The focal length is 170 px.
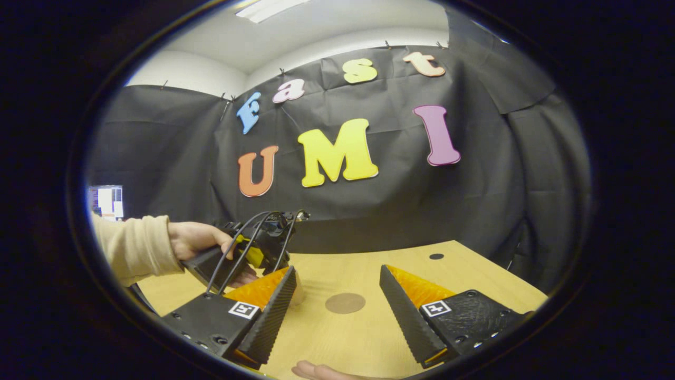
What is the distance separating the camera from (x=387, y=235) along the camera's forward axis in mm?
664

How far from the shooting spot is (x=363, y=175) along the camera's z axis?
698 mm

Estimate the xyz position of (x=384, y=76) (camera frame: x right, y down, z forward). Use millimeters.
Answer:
(251, -744, 698)

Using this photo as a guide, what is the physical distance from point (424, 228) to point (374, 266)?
0.904 ft

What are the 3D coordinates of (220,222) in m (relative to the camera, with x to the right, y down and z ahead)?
(-0.819, 0.220, 0.947)

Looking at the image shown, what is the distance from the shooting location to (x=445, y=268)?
1.266 ft

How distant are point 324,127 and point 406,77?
573mm

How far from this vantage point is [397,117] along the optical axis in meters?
0.658

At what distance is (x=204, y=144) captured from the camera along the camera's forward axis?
0.963 metres

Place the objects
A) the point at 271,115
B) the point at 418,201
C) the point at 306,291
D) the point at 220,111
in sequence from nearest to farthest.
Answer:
1. the point at 306,291
2. the point at 418,201
3. the point at 271,115
4. the point at 220,111

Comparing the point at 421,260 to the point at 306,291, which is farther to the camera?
the point at 421,260

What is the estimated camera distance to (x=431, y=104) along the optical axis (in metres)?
0.580

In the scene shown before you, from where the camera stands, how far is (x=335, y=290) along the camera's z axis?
39.4 centimetres

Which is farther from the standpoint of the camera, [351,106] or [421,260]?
[351,106]

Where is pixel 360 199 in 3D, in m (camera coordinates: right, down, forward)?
(0.088, 0.022, 0.694)

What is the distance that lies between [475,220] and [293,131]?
1.017 metres

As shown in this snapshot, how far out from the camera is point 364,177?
696mm

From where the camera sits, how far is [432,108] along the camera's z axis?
1.832ft

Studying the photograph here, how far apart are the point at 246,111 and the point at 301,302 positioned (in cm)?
138.0

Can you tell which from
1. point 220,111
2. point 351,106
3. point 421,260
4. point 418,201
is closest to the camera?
point 421,260

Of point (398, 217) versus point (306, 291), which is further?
point (398, 217)

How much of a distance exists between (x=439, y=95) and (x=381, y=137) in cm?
40.4

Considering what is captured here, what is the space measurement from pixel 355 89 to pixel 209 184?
4.025 feet
